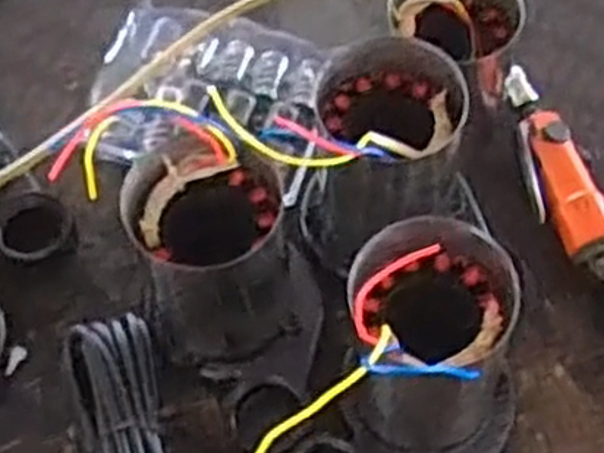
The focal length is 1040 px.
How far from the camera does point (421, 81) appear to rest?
0.677 meters

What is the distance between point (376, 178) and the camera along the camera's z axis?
2.160 ft

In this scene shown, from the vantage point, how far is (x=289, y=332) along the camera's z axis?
2.291 feet

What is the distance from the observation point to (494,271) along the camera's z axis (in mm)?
605

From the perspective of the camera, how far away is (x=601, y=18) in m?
0.858

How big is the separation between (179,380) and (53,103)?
10.15 inches

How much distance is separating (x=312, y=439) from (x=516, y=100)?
1.021 feet

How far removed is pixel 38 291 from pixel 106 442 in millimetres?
148

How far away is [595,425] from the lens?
703mm

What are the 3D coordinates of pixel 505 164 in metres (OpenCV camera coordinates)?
(0.150, -0.045, 0.765)

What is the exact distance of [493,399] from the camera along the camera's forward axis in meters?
0.668

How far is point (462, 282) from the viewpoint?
0.600m

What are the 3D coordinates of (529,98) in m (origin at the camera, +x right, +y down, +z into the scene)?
(0.175, -0.098, 0.797)

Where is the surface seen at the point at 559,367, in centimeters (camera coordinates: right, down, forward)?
(18.1, 9.9, 72.5)

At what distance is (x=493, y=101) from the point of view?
2.490 ft

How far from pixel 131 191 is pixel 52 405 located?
19.2 centimetres
